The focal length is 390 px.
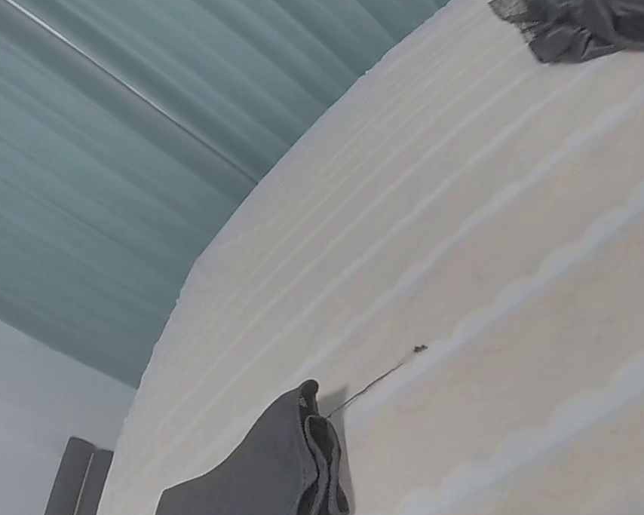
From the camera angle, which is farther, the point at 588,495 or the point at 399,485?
the point at 399,485

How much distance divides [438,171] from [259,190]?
100.5cm

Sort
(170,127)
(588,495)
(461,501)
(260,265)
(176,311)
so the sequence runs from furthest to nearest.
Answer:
(170,127) → (176,311) → (260,265) → (461,501) → (588,495)

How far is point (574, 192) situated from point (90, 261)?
2201mm

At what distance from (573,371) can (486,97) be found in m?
0.321

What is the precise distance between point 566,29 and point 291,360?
36.9 cm

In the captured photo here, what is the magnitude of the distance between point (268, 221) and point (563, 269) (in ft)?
2.292

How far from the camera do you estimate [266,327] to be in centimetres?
44.1

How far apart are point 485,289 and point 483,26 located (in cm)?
56.9

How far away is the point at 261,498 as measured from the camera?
22.0cm

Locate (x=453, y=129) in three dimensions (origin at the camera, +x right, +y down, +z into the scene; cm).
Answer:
(12.2, -13.0, 37.6)

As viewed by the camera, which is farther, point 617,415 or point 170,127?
point 170,127

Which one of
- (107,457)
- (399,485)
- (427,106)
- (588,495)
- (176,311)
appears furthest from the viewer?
(107,457)

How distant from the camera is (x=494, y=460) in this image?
0.426ft

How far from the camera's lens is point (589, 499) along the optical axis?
9.0cm

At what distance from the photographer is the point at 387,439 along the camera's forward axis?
0.187m

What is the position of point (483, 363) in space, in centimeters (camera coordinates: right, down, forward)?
(7.5, 4.8, 16.8)

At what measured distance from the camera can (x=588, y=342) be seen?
12.9 centimetres

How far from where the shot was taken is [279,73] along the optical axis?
1541mm

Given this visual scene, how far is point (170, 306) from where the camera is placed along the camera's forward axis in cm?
213.9

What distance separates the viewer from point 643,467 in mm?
82

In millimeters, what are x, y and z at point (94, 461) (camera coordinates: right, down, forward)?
(-1382, 1054, 1994)
